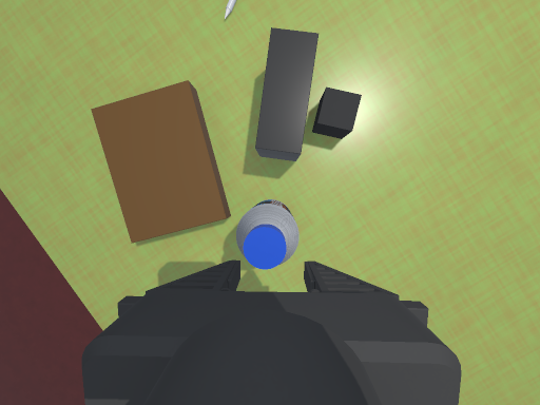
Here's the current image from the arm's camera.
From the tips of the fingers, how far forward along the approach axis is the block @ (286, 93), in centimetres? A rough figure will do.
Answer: Around 9 centimetres forward.
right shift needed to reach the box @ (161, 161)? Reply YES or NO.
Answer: NO
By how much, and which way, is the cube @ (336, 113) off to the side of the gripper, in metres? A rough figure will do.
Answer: I'd say 0.07 metres right.
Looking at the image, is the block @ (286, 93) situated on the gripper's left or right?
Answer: That's right.
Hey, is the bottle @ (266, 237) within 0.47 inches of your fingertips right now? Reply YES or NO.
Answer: NO
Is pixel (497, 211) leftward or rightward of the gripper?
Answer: It's right for pixel (497, 211).
